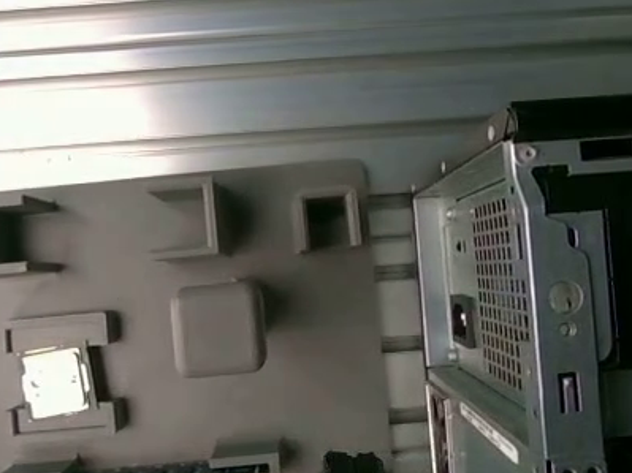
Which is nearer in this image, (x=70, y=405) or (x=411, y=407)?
(x=70, y=405)

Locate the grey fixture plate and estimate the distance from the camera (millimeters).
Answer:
(277, 408), 338 millimeters

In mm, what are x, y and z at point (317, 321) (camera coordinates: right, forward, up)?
(1, 341, -47)

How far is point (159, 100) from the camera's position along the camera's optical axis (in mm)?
353

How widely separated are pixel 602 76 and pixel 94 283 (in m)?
0.31

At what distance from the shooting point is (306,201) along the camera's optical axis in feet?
1.01

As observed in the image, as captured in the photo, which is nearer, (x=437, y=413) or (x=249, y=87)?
(x=437, y=413)

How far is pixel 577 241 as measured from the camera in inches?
6.99

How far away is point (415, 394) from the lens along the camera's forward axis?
34.6 centimetres

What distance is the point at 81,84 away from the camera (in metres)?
0.35

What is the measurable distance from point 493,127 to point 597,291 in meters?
0.06

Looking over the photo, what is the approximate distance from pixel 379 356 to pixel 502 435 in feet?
0.44

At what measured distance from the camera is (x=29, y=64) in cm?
35.2

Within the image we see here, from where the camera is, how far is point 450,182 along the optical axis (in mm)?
276

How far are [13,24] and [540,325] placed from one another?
32.9cm

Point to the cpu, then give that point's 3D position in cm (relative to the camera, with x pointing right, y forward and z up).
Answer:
(56,382), at (-13.6, 32.4, -7.6)

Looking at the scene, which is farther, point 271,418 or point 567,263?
point 271,418

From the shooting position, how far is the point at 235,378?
338mm

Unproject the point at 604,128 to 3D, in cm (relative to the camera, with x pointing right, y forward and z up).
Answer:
(8.4, 18.3, 3.1)
